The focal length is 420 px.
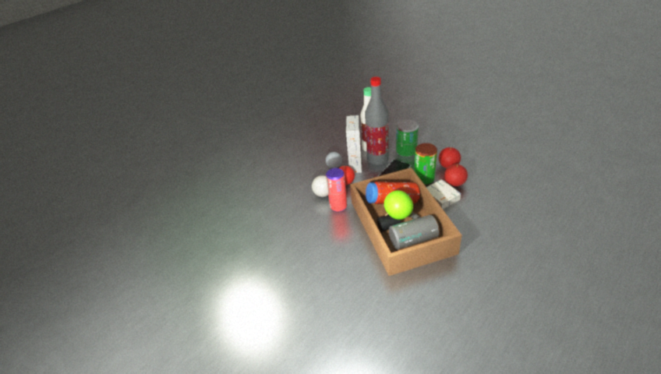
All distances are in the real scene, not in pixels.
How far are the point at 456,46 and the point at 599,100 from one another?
2.400 ft

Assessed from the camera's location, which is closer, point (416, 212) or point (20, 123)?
point (416, 212)

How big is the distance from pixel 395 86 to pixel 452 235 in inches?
37.52

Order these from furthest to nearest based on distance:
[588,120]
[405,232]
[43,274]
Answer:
[588,120] > [43,274] > [405,232]

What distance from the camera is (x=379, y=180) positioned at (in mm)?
1261

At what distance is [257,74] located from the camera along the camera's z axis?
205.7cm

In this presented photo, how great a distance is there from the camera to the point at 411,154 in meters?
1.436

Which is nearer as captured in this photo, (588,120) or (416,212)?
(416,212)

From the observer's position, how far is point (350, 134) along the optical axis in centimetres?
130.5

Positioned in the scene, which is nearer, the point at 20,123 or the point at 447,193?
the point at 447,193

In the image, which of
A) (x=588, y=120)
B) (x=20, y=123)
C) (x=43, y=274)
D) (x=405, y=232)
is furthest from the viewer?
(x=20, y=123)

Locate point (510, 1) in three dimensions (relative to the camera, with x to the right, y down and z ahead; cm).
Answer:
(107.2, -111.0, 248.2)

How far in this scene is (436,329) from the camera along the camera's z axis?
95.3 cm

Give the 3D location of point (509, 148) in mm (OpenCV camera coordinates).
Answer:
(614, -132, 1427)

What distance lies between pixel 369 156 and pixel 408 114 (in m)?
0.343

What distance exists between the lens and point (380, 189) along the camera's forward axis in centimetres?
118.2

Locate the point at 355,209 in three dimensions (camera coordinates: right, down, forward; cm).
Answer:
(7.7, 7.0, 126.6)

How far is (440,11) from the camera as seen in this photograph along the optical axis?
2.466m

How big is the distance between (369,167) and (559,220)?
59.1 cm

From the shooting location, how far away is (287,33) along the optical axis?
242.9cm

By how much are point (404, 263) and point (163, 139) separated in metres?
1.138

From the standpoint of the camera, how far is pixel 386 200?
1136mm

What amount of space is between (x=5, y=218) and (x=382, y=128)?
4.265ft
